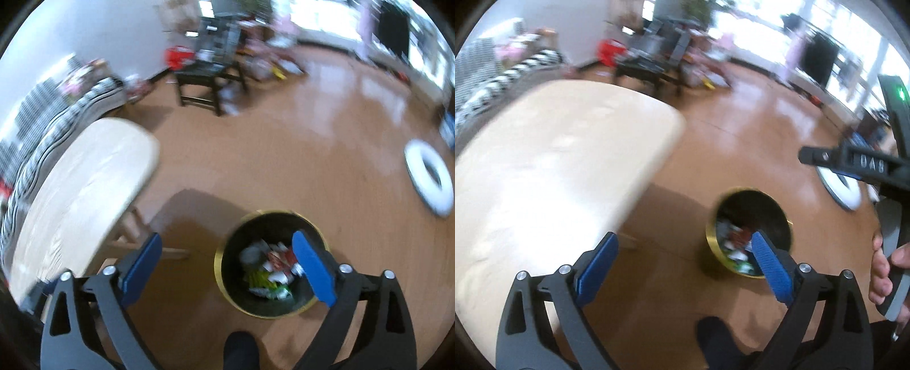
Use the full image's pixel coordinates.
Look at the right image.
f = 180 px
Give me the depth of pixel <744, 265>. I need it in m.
0.523m
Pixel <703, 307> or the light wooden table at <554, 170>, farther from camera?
pixel <703, 307>
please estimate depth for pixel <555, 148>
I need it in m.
0.207m
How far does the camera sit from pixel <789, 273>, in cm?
6.4cm
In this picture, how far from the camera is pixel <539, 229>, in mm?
140mm
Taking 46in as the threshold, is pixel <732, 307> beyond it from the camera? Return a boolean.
false
